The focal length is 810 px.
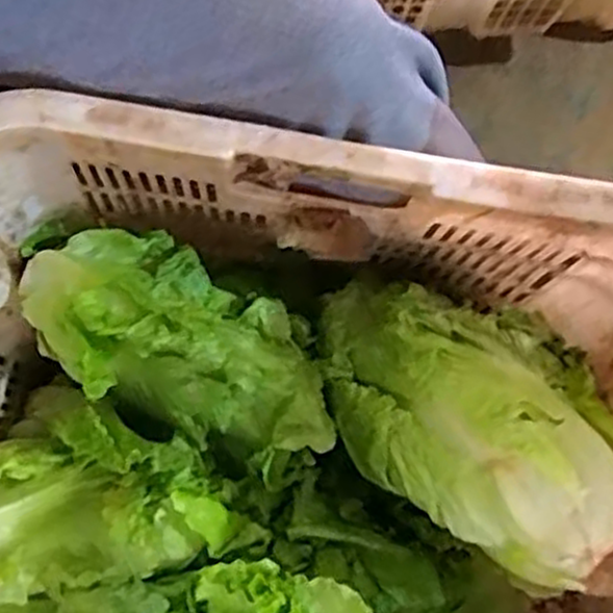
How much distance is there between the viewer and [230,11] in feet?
1.376

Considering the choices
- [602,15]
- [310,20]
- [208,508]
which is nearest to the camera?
[310,20]

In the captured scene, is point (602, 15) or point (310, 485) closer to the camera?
point (310, 485)

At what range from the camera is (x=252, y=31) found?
42.1 centimetres

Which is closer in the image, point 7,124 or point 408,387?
point 7,124

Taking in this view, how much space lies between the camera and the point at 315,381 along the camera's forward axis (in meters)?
0.535

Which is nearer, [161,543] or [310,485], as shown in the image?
[161,543]

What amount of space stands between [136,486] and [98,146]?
21.3 centimetres

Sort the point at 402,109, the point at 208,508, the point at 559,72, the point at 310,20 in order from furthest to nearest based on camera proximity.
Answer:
the point at 559,72 → the point at 208,508 → the point at 402,109 → the point at 310,20

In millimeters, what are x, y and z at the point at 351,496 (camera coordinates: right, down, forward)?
(31, 135, 593)

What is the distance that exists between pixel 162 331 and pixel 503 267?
0.240 meters

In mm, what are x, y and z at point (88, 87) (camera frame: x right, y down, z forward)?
(-125, -126, 448)

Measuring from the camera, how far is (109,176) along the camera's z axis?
515 millimetres

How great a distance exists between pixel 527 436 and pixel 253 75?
9.89 inches

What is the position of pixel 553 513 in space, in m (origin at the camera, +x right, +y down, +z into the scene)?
(0.133, 0.112, 0.468)

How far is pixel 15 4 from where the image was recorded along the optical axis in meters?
0.431

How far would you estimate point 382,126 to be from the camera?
458 millimetres

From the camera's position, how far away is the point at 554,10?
2.337 feet

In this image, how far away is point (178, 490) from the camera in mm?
500

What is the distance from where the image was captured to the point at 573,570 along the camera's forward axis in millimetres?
482

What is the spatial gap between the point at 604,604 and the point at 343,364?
22.8 cm

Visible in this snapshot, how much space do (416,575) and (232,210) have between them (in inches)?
10.93

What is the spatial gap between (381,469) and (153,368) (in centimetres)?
15.8
